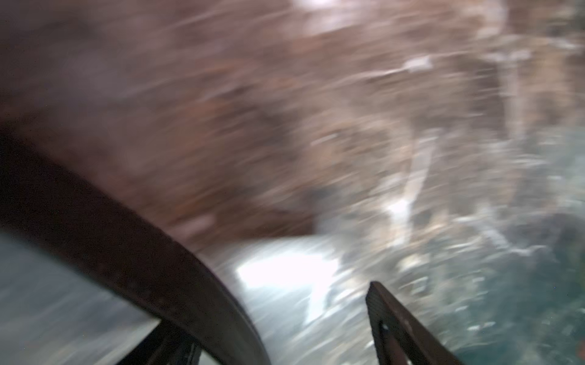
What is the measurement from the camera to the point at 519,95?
15.2 cm

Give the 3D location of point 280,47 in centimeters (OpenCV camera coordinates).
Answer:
(-0.3, -5.1, 8.6)

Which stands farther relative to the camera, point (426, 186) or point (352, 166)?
point (426, 186)

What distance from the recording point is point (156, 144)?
0.254 feet

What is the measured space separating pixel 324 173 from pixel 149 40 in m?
0.086

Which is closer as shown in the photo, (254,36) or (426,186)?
(254,36)

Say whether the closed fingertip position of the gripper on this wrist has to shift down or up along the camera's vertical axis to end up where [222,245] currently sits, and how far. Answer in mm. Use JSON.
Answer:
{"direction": "up", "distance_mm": 22}

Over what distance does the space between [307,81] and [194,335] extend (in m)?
0.109

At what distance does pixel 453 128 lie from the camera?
0.134m

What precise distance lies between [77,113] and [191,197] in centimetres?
4.4

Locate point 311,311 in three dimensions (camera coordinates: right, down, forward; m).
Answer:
(0.014, 0.074, 0.122)

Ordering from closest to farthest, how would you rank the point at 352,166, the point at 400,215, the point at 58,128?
the point at 58,128
the point at 352,166
the point at 400,215

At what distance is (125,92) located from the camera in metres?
0.071

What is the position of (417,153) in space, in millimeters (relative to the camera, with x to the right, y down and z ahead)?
(79, -14, 126)

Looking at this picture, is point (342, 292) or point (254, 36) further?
point (342, 292)

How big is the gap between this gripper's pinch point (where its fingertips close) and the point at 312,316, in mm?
41

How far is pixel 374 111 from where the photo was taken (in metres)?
0.109

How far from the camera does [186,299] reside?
0.262 ft

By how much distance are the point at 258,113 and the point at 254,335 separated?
0.107 meters

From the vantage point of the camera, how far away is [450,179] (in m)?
0.143

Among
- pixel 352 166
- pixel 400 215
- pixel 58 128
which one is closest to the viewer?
pixel 58 128

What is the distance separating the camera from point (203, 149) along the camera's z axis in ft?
0.274

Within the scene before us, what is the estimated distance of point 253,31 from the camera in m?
0.081

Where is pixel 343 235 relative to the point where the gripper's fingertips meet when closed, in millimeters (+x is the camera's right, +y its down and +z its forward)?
(32, -20, 23)

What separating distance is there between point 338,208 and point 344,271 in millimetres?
39

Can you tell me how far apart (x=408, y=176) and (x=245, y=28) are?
11.6cm

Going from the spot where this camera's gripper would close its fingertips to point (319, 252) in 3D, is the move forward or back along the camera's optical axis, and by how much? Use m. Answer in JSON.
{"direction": "forward", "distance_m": 0.020}
